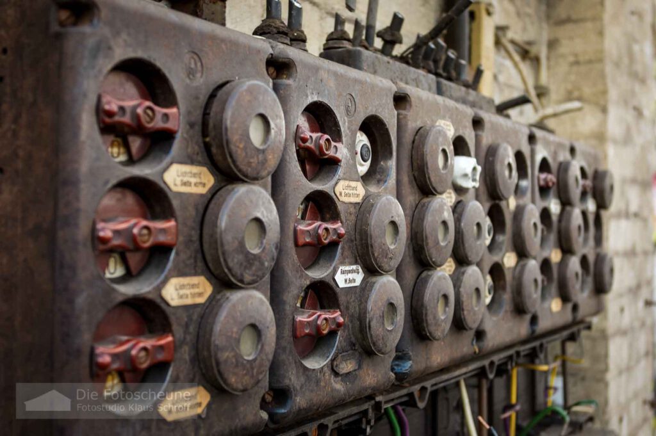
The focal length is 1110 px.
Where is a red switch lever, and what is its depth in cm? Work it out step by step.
Position in the image: (138, 115)
Endpoints: (98, 107), (179, 123)
Span in pixels = sqrt((179 - 98)**2 + (123 - 107)**2) = 83 px
Physical span ~ 5.4 cm
Depth = focal length * physical span / span in pixels = 1110 * 5.4 / 83 = 72.2 cm
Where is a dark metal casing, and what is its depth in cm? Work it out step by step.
Position in the image: (373, 200)
Endpoints: (331, 405), (336, 64)
Span in pixels = sqrt((336 - 331)**2 + (405 - 64)**2) = 341 px
Physical span ~ 28.2 cm
Depth = focal length * physical span / span in pixels = 1110 * 28.2 / 341 = 91.8 cm
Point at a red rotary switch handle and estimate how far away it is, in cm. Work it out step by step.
Position in the image: (131, 353)
Endpoints: (93, 360), (173, 346)
Span in pixels = sqrt((173 - 93)**2 + (360 - 346)**2) = 81 px
Physical span ~ 5.4 cm
Depth = focal length * physical span / span in pixels = 1110 * 5.4 / 81 = 74.0 cm
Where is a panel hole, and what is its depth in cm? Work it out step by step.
Position in the image: (318, 344)
Endpoints: (314, 368), (322, 281)
Span in pixels = sqrt((322 - 314)**2 + (368 - 281)**2) = 87 px
Physical span ~ 7.1 cm
Depth = focal length * physical span / span in pixels = 1110 * 7.1 / 87 = 90.6 cm
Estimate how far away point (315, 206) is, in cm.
91.8
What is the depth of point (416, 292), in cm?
104.6
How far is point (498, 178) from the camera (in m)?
1.204
